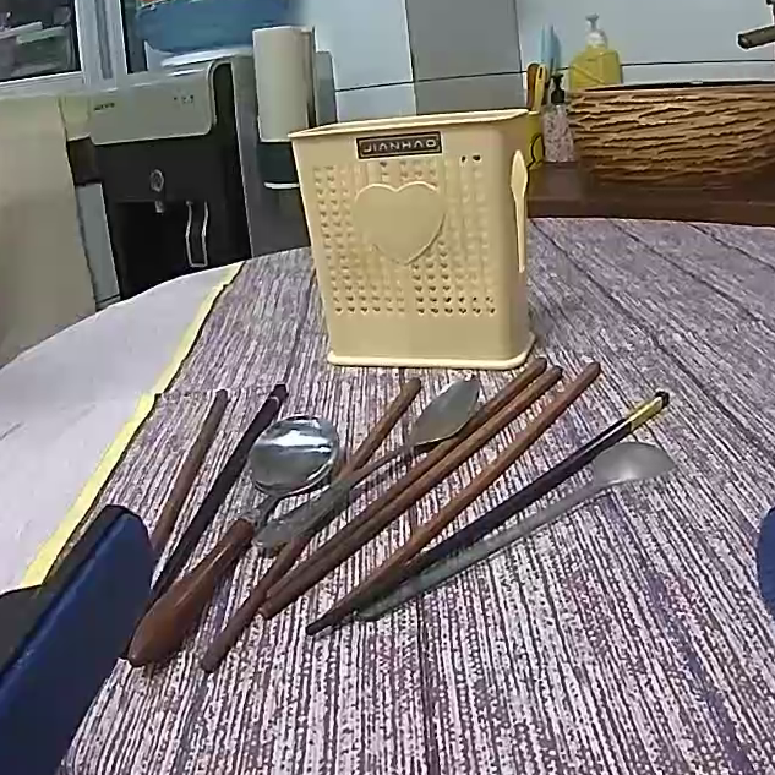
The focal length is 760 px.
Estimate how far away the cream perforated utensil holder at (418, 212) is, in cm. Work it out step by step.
Actual size ≈ 13.3 cm
Opposite edges: (311, 239), (525, 239)
Size in the image = 525 - 311 = 214 px
Distance from the camera = focal length × actual size / size in the image = 760 × 13.3 / 214 = 47.2 cm
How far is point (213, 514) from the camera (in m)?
0.321
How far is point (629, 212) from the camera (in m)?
0.970
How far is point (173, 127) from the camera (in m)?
1.031
